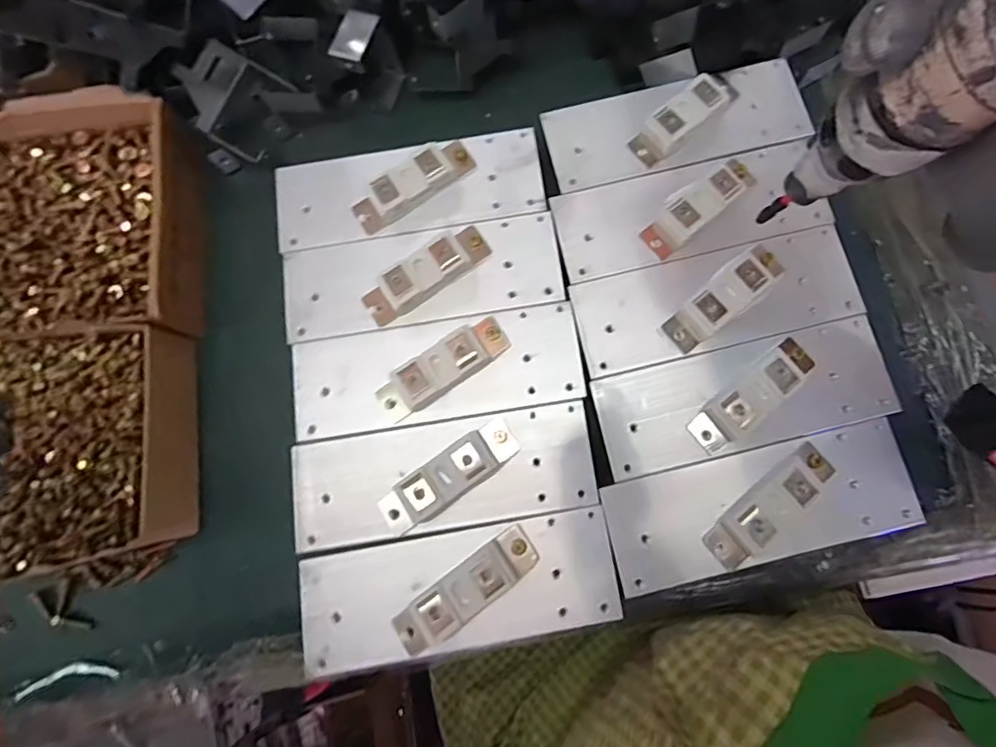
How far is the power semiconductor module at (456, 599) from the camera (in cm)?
32.3
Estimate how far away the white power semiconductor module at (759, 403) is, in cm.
34.4
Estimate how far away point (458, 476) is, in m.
0.33
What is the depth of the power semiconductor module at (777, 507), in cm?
33.1
